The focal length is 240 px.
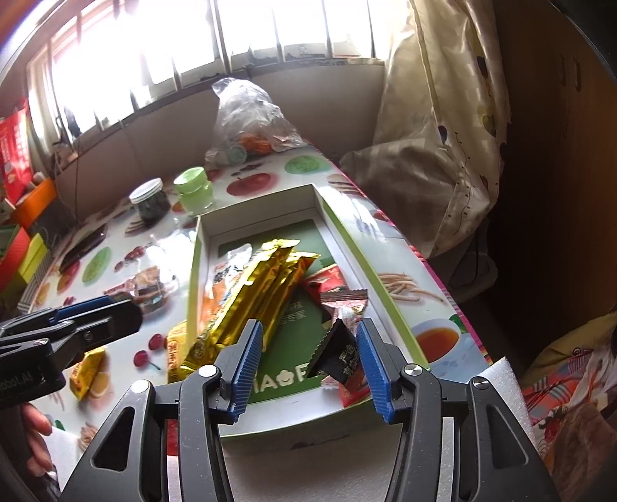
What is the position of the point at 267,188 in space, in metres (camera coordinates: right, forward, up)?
(-0.065, 0.371, 0.122)

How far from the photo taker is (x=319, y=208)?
284mm

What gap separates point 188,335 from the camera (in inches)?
6.10

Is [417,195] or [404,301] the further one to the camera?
[417,195]

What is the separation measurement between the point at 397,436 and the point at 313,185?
10.52 inches

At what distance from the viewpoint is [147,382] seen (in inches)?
2.53

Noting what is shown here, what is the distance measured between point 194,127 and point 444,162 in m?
0.638

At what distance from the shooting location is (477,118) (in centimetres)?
35.3

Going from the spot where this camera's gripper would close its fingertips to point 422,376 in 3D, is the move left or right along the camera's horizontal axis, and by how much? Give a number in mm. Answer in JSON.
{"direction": "right", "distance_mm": 40}

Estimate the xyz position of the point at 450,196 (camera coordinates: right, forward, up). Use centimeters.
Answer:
(33.5, 47.0, 15.5)

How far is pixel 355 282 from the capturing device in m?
0.209

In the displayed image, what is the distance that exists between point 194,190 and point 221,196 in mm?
63

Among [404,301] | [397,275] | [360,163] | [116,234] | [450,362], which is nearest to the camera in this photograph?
[450,362]

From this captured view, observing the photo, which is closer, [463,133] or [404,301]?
[404,301]

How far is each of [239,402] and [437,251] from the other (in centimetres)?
53.1

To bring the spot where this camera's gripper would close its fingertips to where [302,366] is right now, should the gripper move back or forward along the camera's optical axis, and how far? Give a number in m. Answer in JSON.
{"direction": "forward", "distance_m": 0.033}

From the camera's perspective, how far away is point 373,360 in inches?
3.47

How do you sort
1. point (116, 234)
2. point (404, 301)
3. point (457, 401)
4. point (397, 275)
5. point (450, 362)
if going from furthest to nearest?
point (116, 234)
point (397, 275)
point (404, 301)
point (450, 362)
point (457, 401)

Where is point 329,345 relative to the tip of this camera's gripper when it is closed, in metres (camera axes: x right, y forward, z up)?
(0.010, -0.010, -0.007)

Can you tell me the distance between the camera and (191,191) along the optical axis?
32.0cm

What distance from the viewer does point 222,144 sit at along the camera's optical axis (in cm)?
46.4

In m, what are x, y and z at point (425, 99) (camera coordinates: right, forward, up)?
(0.318, 0.472, 0.441)

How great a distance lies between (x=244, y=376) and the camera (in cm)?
8.1

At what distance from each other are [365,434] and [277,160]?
0.482 meters

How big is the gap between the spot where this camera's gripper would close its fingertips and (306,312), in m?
0.065

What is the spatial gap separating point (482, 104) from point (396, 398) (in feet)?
1.927

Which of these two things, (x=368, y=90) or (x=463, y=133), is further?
(x=368, y=90)
